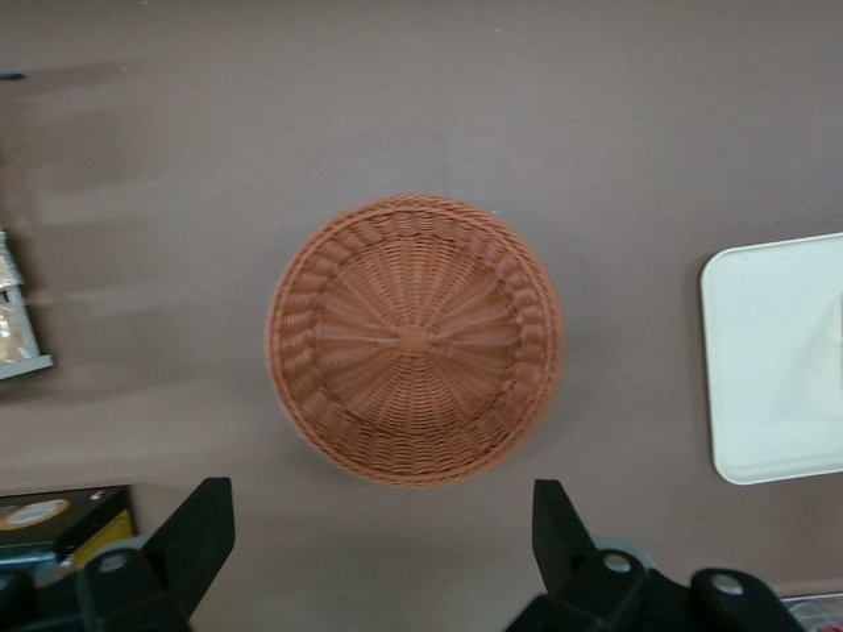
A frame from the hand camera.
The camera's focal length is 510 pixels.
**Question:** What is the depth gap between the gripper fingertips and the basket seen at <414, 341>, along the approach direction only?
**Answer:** Approximately 38.3 centimetres

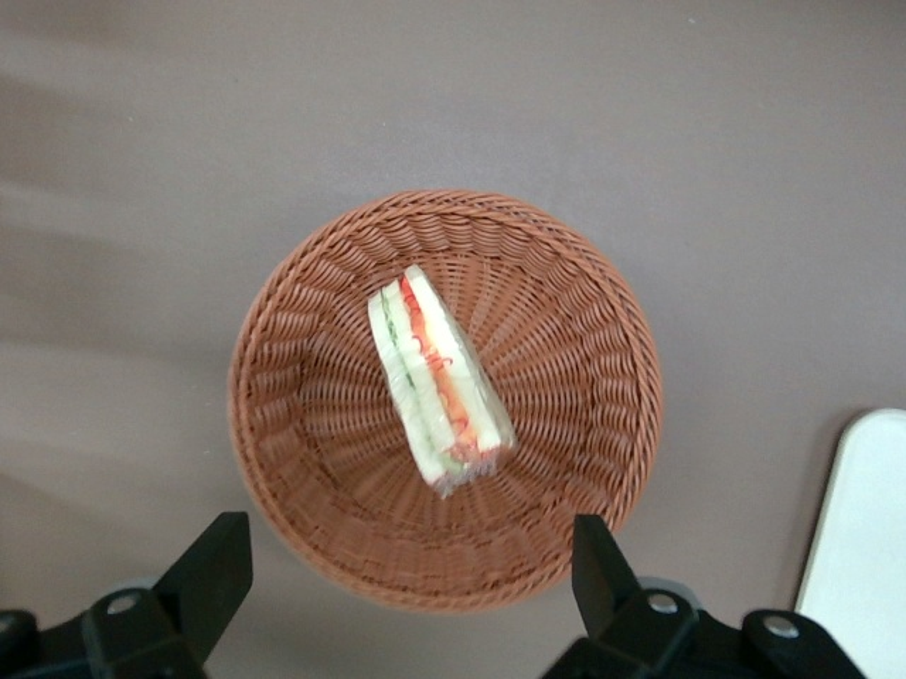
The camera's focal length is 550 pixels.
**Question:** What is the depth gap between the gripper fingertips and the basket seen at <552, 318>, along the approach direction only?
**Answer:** Approximately 24.6 centimetres

